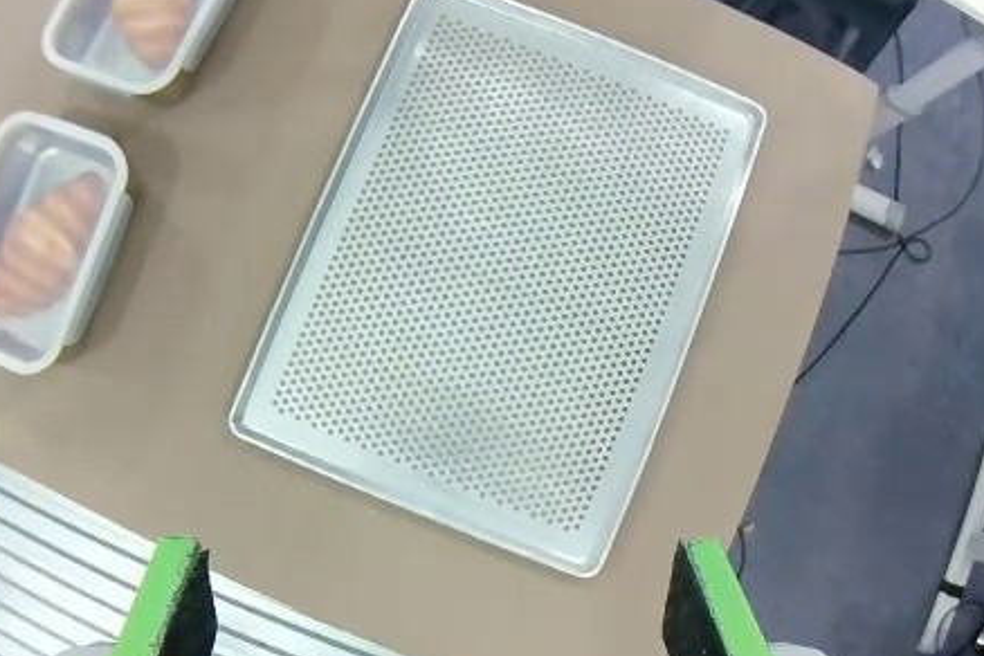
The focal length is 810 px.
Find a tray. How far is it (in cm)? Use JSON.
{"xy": [472, 347], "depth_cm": 62.0}
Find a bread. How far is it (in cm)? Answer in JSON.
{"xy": [43, 243], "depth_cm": 59.9}
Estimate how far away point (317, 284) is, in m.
0.624
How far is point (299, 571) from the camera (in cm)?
60.8
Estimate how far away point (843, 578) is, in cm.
148.6
